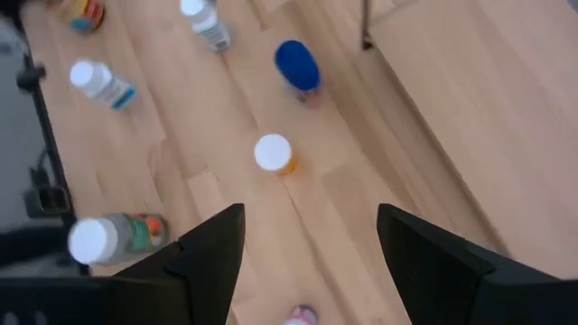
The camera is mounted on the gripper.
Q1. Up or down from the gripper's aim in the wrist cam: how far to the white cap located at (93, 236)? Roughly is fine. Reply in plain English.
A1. Roughly 133 millimetres down.

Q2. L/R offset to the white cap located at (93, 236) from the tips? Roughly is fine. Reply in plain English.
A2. From here, 227 millimetres left.

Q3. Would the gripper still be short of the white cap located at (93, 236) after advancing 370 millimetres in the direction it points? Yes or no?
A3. no

